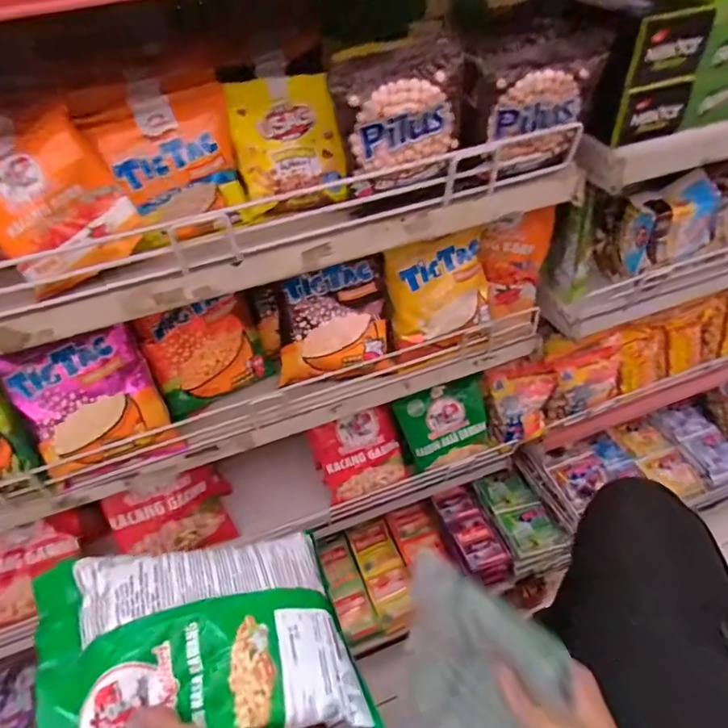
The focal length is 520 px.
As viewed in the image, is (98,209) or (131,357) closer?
(98,209)

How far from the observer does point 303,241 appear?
41.1 centimetres

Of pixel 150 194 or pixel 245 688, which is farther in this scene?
pixel 150 194

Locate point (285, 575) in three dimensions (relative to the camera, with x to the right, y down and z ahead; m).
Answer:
(-0.058, 0.155, 0.379)

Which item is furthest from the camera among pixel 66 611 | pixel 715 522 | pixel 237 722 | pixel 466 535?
pixel 715 522

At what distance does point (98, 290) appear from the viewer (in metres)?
0.38

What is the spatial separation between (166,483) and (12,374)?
0.27 metres

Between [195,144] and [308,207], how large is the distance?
0.308 ft

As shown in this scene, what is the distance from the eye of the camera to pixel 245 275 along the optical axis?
40.2 centimetres

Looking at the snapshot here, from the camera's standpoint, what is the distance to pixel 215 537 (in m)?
0.70

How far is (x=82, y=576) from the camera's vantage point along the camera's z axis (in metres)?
0.36

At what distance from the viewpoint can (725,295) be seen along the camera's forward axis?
77.3cm

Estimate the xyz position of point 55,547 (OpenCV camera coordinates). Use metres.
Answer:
(-0.385, 0.229, 0.644)

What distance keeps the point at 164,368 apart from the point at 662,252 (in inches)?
21.82

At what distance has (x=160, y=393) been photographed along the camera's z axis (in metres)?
0.52

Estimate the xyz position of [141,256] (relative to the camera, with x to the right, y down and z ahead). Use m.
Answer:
(-0.162, -0.079, 0.377)

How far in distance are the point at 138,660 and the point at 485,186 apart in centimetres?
42.1

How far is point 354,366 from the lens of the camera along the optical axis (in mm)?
540

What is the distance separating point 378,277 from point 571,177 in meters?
0.20

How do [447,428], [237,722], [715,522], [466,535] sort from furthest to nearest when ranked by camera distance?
[715,522] → [466,535] → [447,428] → [237,722]

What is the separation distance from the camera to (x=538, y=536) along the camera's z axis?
87.0 centimetres

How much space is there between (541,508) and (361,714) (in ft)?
2.15

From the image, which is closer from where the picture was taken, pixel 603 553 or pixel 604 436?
pixel 603 553
